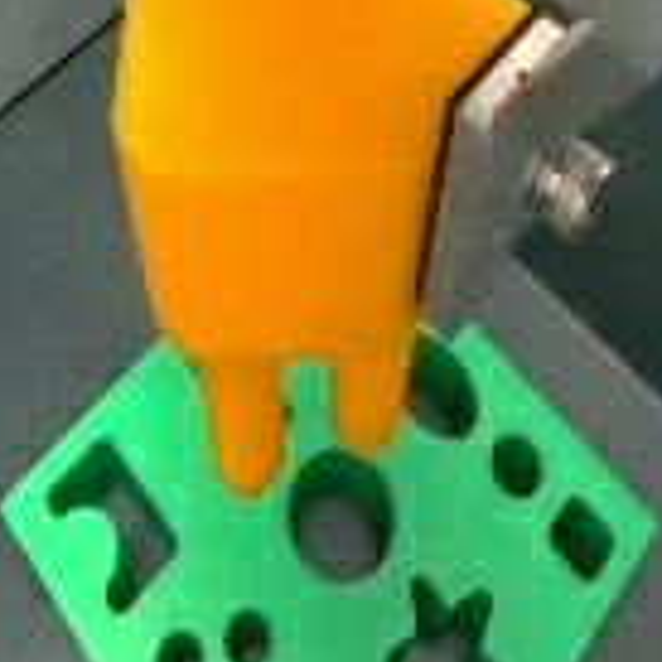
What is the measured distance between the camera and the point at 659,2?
95mm

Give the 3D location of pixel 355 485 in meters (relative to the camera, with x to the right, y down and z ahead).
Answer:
(0.012, 0.062, 0.408)

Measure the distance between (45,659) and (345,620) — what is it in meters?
0.157

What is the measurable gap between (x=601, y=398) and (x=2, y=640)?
1.155 ft

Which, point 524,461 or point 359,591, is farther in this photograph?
point 524,461

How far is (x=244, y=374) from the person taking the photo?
16.1 centimetres

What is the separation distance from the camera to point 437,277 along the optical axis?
13.6 centimetres

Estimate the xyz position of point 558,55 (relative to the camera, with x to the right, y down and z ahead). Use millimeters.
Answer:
(32, -30, 109)

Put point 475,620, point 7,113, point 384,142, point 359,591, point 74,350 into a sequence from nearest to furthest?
point 384,142 < point 359,591 < point 475,620 < point 74,350 < point 7,113

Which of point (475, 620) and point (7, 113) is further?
point (7, 113)

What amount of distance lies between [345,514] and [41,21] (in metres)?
0.343

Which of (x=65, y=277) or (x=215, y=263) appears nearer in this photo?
(x=215, y=263)

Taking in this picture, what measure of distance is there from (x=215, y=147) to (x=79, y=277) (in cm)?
37.9

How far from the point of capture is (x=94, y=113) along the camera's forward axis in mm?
521

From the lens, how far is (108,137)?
20.30 inches

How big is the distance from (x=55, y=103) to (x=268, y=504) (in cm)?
29.1

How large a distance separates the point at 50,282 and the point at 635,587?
36.6 cm

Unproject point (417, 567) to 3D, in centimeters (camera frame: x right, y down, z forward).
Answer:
(4.1, 8.4, 36.4)

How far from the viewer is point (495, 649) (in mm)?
352

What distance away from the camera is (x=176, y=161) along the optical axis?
0.378ft

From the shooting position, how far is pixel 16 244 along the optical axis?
1.558 ft

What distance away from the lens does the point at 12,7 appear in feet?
1.684

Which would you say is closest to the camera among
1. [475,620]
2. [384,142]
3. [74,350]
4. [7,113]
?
[384,142]
